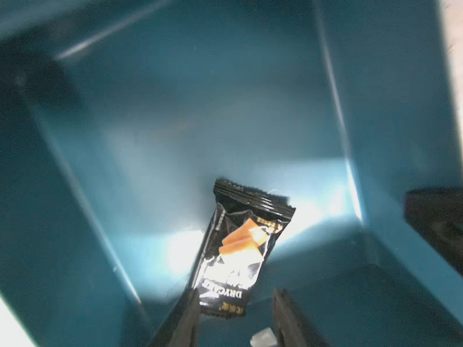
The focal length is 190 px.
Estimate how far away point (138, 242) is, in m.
0.145
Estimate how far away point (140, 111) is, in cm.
12.4
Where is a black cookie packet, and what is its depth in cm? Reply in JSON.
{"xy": [251, 217], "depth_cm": 13.1}
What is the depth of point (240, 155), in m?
0.128
